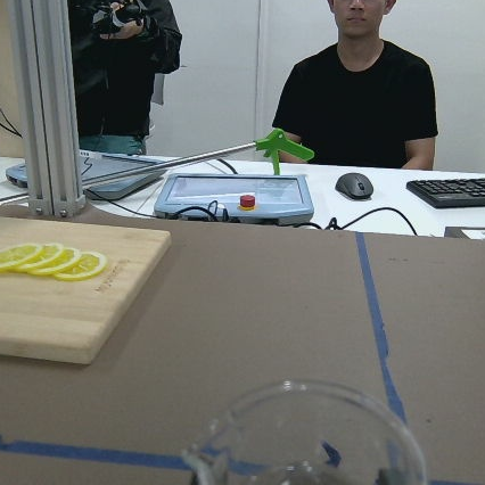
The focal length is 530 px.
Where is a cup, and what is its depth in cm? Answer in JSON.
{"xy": [292, 433], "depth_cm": 32.7}
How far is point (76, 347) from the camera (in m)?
0.42
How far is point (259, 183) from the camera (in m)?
1.11
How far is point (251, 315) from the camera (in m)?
0.49
